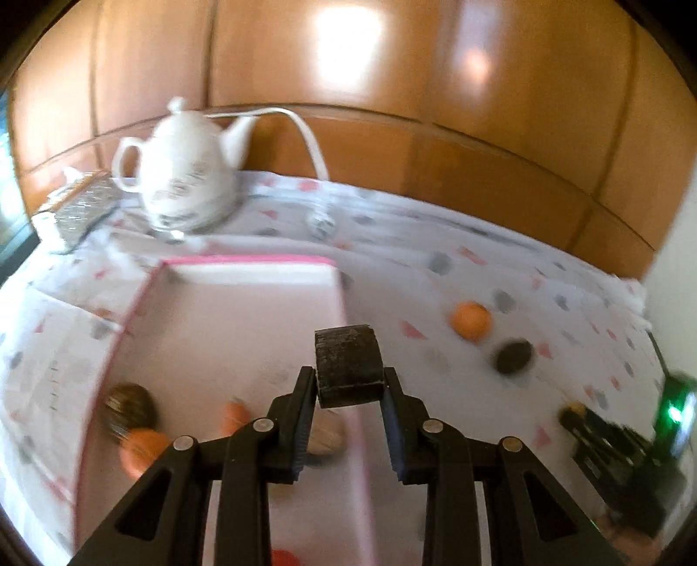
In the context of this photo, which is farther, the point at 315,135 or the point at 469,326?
the point at 315,135

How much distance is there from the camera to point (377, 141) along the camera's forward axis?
37.0cm

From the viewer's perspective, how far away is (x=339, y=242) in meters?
0.332

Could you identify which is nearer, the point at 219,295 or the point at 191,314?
the point at 191,314

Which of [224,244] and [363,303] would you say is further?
[224,244]

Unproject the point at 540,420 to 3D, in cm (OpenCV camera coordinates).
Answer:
(18.7, 11.4, 18.9)

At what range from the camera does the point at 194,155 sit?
0.842ft

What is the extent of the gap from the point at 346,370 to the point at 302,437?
3.4 cm

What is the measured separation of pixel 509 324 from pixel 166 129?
50.1 cm

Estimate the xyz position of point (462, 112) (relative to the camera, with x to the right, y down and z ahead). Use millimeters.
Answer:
(182, -297, 310)

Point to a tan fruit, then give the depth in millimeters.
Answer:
[324, 430], 145 millimeters

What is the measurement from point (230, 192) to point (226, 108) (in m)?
0.185

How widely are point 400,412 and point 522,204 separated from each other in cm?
49.0

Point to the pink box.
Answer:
(244, 261)

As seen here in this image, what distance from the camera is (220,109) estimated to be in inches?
13.47

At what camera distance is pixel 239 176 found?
407 mm

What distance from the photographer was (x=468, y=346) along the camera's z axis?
244 millimetres

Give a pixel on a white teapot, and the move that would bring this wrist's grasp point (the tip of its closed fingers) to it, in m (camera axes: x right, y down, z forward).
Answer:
(183, 173), offset (-0.202, -0.194, 0.128)

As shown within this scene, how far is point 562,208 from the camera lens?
14.68 inches

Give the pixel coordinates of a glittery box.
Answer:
(80, 209)

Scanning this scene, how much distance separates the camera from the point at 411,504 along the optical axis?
135 millimetres
